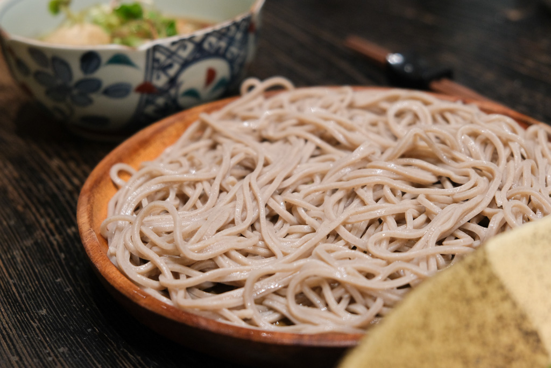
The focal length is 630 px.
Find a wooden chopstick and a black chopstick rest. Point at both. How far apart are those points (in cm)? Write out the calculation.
Wooden chopstick: pixel (382, 62), depth ~ 39.4 cm
Black chopstick rest: pixel (412, 71), depth ~ 36.7 cm
Gap across the image ~ 1.7 cm
Depth gap = 39.4 - 36.7 = 2.7 cm
Distance = sqrt(gap across the image**2 + depth gap**2) = sqrt(1.7**2 + 2.7**2) = 3.2 cm
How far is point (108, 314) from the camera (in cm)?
25.7
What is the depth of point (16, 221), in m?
0.300
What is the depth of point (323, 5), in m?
0.521
